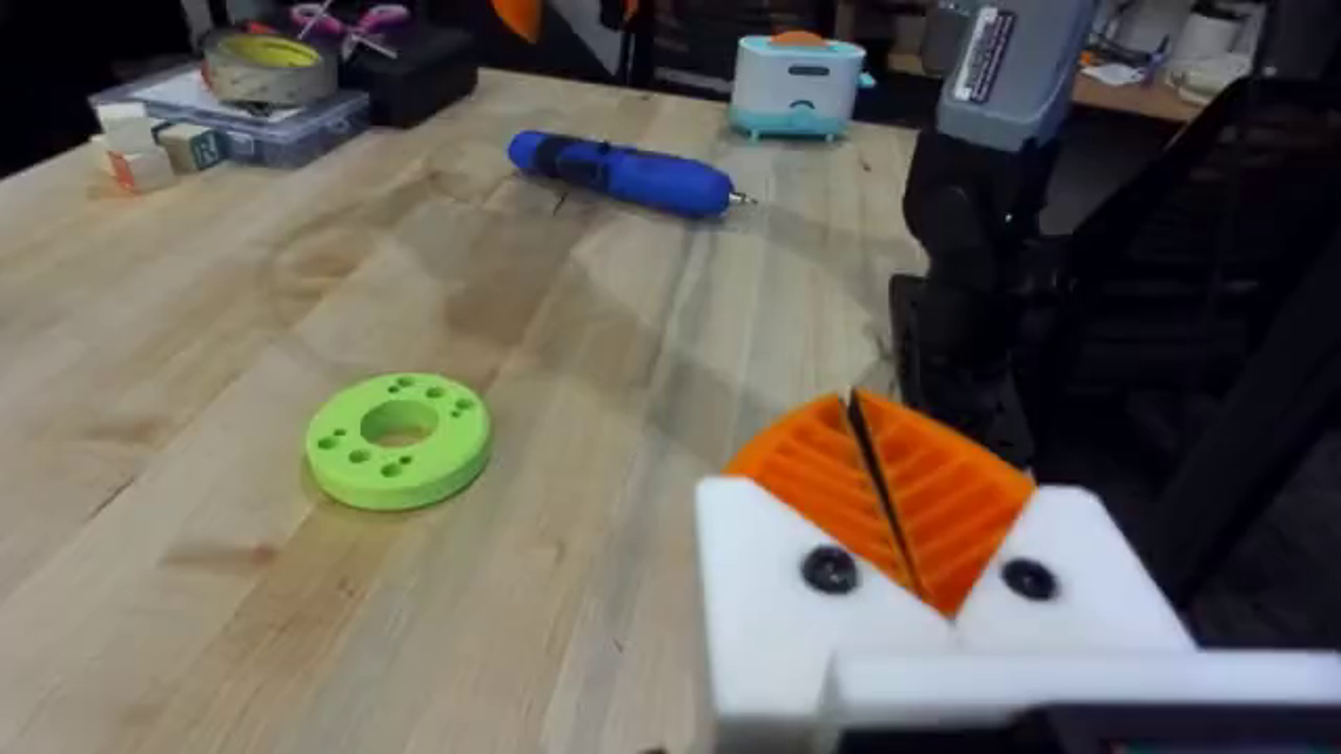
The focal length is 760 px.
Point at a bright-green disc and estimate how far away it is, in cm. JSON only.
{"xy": [399, 432], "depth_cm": 40.3}
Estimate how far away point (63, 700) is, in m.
0.28
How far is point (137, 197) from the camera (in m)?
0.59
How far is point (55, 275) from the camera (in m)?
0.50
